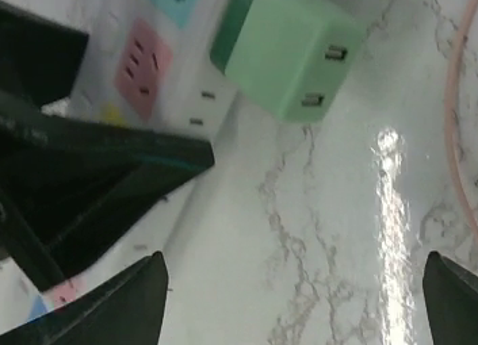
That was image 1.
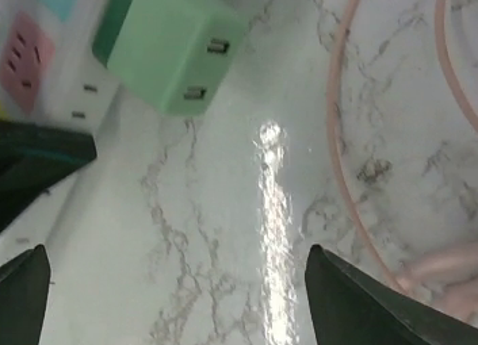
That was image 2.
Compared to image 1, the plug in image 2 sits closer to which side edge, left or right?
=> left
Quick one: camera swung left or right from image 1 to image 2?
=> right
